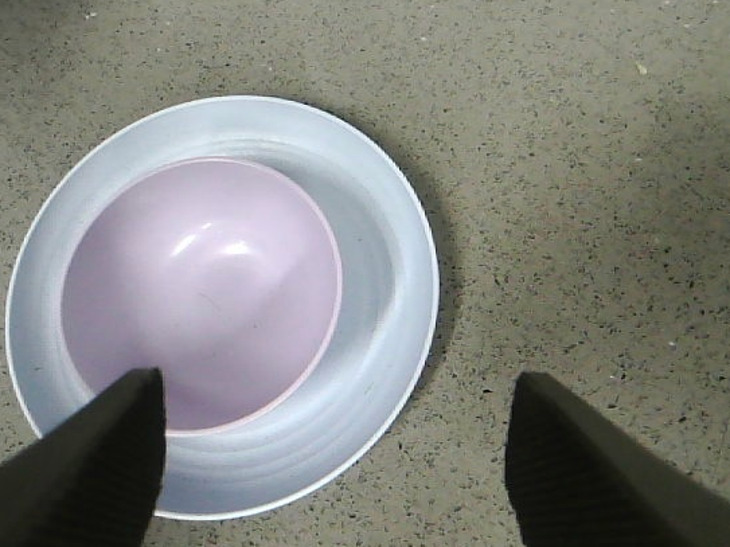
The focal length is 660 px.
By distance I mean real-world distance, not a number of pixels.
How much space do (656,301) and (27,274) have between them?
318 millimetres

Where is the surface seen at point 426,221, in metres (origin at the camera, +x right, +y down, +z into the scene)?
(0.031, -0.026, 0.329)

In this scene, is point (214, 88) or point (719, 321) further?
point (214, 88)

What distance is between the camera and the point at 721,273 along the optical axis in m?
0.342

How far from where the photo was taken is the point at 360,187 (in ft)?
1.161

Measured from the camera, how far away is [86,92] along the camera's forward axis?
41.5cm

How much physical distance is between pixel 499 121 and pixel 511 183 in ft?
0.133

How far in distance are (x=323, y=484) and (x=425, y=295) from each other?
3.91 inches

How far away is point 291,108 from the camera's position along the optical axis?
0.364 meters

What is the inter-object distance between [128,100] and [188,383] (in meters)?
0.193

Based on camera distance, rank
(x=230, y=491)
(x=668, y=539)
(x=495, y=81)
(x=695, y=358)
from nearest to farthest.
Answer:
(x=668, y=539) < (x=230, y=491) < (x=695, y=358) < (x=495, y=81)

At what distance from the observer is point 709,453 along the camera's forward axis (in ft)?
1.030

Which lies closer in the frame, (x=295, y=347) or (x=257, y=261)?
(x=295, y=347)

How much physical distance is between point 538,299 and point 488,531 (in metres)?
0.114

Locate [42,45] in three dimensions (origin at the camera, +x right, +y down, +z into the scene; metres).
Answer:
(-0.214, -0.152, 0.433)

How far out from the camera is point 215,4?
1.422ft

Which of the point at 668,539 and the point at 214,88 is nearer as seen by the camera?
the point at 668,539

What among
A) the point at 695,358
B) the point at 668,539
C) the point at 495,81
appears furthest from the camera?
the point at 495,81

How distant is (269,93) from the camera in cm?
40.0

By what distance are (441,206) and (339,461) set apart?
147mm

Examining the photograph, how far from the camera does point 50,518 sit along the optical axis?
7.5cm

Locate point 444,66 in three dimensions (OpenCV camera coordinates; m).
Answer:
(0.048, -0.125, 0.399)

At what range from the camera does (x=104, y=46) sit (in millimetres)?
428
